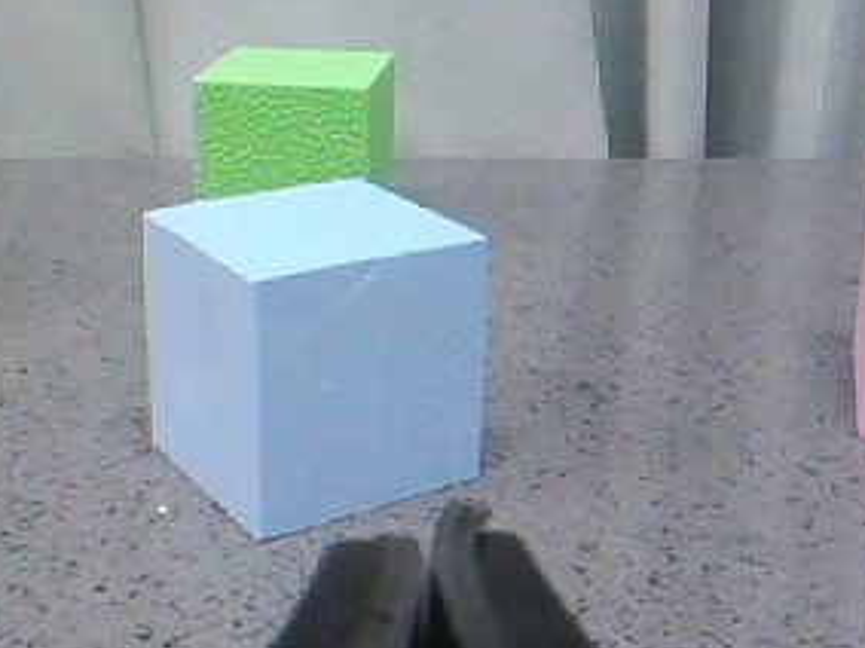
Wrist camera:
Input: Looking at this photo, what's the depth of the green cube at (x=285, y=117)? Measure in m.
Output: 0.500 meters.
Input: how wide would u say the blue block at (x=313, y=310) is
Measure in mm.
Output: 81 millimeters.
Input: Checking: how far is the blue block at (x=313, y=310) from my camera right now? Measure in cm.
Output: 32.0 centimeters.
